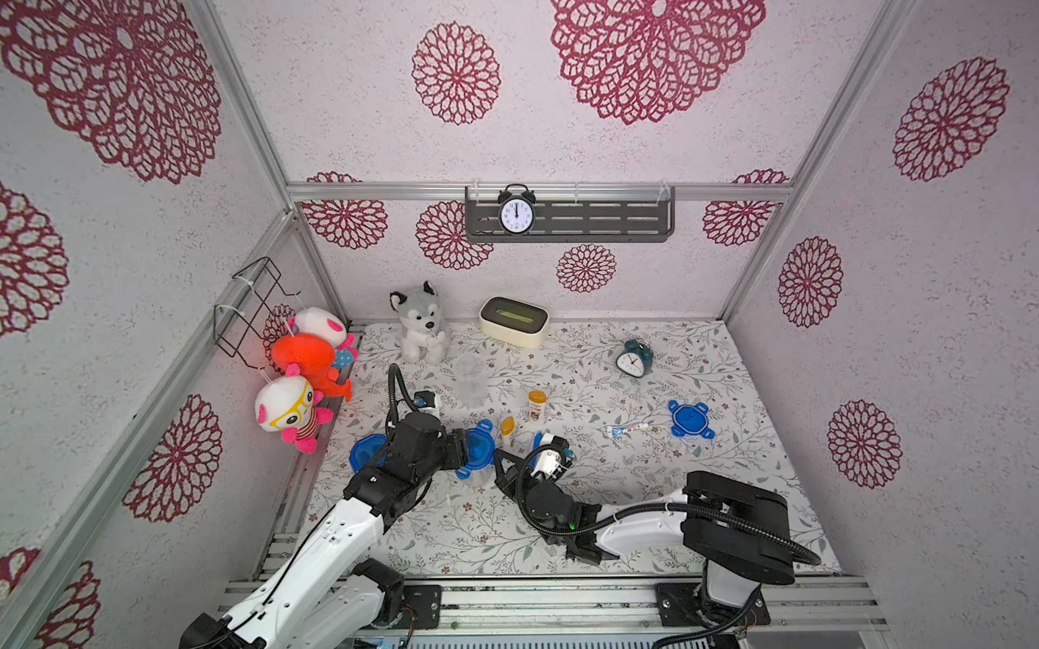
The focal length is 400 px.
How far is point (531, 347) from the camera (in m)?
1.17
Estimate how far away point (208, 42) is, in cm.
71.4
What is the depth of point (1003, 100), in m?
0.56
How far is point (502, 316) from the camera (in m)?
1.18
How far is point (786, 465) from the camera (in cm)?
94.5
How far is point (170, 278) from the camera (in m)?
0.65
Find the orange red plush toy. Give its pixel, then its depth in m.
(306, 355), 0.911 m
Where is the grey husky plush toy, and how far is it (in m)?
(426, 336), 1.049 m
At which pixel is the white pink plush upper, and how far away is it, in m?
(311, 320), 0.963 m
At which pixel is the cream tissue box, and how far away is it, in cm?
(523, 324), 115.1 cm
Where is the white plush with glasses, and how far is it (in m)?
(287, 405), 0.817 m
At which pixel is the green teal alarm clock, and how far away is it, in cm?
(635, 361), 107.7 cm
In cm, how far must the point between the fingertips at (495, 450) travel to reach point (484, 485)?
14.8
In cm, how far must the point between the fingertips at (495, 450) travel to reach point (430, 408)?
17.1
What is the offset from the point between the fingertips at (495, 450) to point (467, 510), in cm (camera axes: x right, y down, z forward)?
-6.5, 14.7, 7.1
